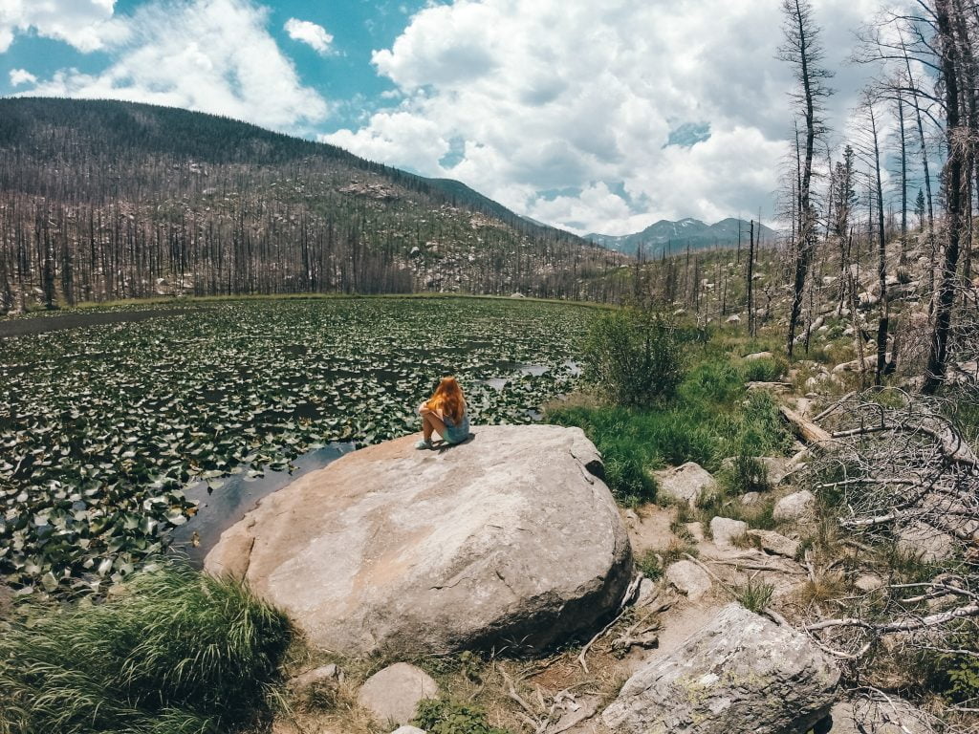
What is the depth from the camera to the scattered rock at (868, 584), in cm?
476.6
